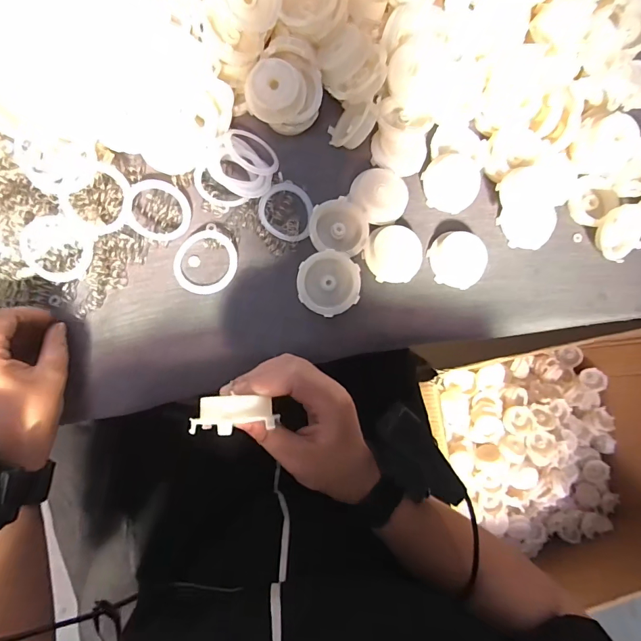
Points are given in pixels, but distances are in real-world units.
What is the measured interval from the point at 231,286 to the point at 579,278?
1.142 feet

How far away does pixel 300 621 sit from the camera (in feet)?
1.065

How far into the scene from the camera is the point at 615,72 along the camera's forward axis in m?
0.403

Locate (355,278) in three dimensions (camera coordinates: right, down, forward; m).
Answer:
(0.031, -0.037, 0.350)

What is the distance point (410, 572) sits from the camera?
0.985ft

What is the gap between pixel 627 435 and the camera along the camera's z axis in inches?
38.09

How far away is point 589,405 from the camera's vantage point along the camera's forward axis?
0.902 m

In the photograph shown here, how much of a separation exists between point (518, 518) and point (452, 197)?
0.702m

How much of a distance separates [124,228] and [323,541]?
1.033 ft

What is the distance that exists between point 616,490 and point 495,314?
989mm

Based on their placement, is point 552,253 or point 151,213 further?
point 552,253

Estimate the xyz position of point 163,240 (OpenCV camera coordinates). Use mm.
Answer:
(-136, -69, 350)

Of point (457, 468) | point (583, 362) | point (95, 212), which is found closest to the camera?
point (95, 212)

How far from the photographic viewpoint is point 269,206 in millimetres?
367

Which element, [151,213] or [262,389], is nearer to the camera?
[262,389]

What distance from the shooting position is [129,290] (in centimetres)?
34.0

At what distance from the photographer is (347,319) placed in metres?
0.373

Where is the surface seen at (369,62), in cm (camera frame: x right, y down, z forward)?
(4.3, -22.4, 35.1)

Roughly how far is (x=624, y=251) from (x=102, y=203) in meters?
0.497

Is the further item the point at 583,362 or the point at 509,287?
the point at 583,362

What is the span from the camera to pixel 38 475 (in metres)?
0.270

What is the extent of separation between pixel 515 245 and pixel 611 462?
966mm

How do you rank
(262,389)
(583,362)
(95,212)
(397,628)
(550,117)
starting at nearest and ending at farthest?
(262,389)
(397,628)
(95,212)
(550,117)
(583,362)
